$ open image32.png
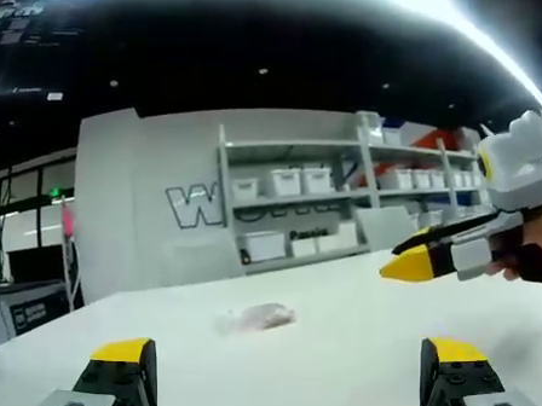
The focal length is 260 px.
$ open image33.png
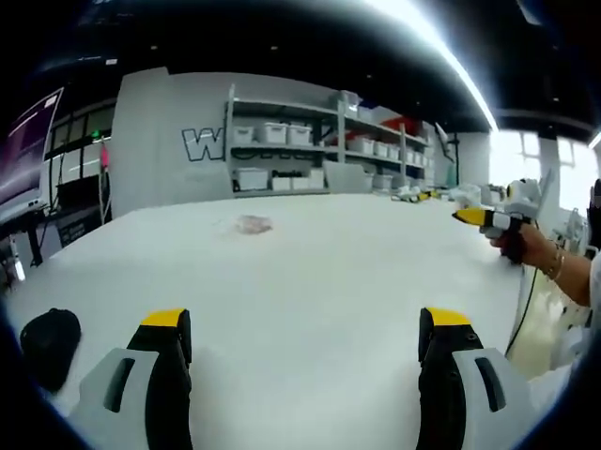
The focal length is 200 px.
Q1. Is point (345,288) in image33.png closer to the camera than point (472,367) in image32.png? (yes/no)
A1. No.

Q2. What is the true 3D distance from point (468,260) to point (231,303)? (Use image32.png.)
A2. 20.5 inches.

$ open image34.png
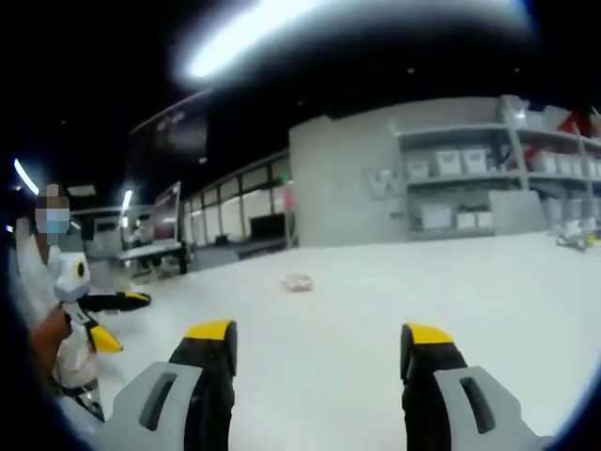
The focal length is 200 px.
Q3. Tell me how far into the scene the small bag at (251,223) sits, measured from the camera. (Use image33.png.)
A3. 16.5 inches.

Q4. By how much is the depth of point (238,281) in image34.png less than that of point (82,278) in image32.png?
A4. 56.6 inches.

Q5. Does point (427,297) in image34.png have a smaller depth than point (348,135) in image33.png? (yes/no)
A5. Yes.

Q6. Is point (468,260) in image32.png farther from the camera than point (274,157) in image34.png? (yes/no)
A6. No.

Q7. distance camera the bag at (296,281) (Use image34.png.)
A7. 18.0 inches.

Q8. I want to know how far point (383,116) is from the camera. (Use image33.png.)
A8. 148.5 inches.

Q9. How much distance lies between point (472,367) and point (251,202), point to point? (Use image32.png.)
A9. 89.0 inches.

